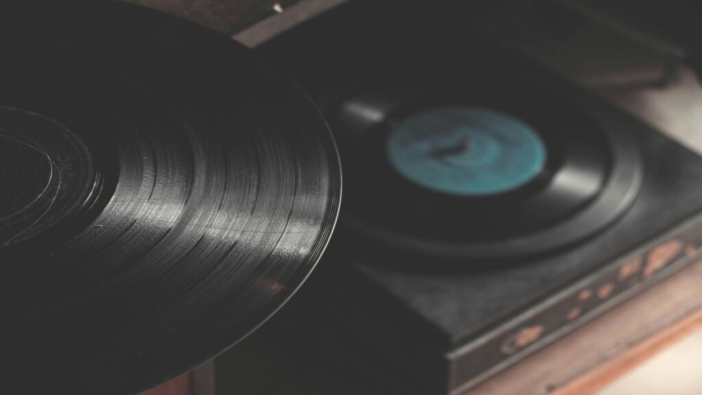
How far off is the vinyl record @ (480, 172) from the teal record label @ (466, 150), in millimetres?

~20 millimetres

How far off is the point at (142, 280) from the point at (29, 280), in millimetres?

~43 millimetres

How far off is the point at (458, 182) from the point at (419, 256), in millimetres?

~69 millimetres

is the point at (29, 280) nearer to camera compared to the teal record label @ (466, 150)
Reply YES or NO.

YES

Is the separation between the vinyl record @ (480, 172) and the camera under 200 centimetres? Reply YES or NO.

YES

